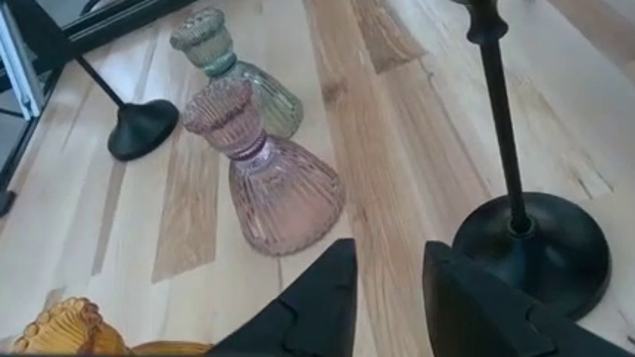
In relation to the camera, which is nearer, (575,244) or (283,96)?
(575,244)

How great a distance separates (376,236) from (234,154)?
0.088 m

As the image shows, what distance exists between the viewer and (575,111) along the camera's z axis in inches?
10.34

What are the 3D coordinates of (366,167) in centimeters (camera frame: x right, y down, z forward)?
(3.1, -0.7, 30.1)

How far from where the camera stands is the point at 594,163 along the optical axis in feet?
0.779

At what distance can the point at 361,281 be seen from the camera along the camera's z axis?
249 mm

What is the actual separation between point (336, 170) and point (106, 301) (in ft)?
0.558

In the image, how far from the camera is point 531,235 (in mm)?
202

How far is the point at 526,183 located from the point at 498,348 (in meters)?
0.201

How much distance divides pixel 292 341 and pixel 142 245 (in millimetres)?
300

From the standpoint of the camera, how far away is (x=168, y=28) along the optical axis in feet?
1.878

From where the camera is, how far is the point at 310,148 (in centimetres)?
33.4

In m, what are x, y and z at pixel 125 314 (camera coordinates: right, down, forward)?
(-0.117, 0.084, 0.301)

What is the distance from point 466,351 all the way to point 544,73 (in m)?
0.260

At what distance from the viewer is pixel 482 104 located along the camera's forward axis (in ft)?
0.968

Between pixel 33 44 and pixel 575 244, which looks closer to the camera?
pixel 575 244

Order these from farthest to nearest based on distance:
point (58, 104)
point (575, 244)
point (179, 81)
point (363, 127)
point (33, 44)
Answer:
point (33, 44), point (58, 104), point (179, 81), point (363, 127), point (575, 244)

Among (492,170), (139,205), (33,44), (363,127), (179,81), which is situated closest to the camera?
(492,170)

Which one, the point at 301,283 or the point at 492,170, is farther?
the point at 492,170

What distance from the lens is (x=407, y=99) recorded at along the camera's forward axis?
1.071 feet

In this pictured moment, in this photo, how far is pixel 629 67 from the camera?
0.266 m

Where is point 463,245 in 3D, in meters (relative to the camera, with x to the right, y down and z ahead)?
(0.070, 0.032, 0.225)

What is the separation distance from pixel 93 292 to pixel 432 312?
0.955ft
